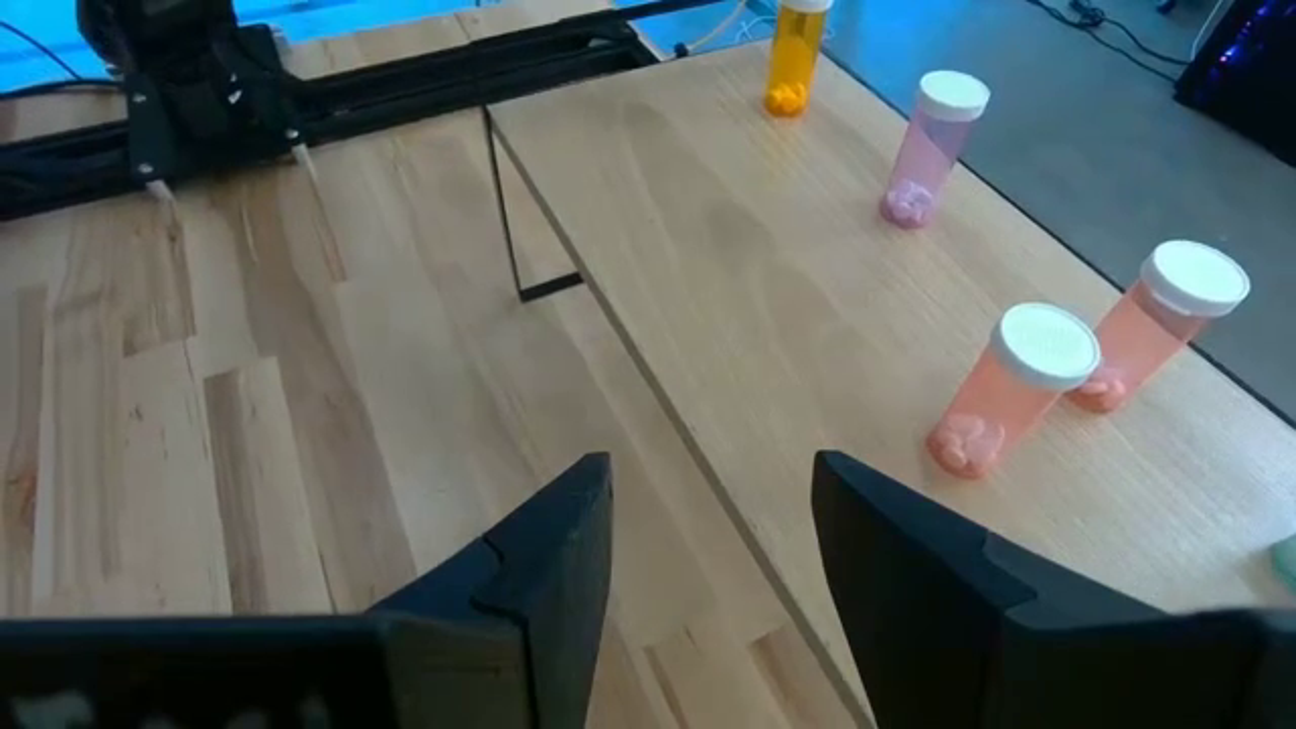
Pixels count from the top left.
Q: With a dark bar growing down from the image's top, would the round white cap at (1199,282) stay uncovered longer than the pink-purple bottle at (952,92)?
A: yes
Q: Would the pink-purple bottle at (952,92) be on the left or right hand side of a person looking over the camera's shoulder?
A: right
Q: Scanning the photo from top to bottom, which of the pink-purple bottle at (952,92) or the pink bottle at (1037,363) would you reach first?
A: the pink-purple bottle
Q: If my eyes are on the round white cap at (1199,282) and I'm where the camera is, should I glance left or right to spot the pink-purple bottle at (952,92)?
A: left
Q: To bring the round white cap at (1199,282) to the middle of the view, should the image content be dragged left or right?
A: left
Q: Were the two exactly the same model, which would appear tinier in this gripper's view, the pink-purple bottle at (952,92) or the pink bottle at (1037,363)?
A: the pink-purple bottle
